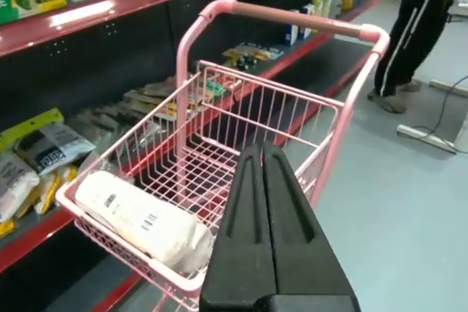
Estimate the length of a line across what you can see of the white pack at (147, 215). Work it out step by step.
True size ~ 7.4 cm
Edge pixels: (131, 244), (157, 199)
Size in the image = sqrt((157 - 131)**2 + (244 - 199)**2) = 52 px
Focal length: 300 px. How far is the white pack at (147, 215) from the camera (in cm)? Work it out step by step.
Depth = focal length * true size / size in the image = 300 * 7.4 / 52 = 42.7 cm
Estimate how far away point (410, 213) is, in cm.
117.8
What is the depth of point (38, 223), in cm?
74.1
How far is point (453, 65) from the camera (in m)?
1.98
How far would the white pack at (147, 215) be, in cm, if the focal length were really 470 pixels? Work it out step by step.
Depth = focal length * true size / size in the image = 470 * 7.4 / 52 = 66.9 cm
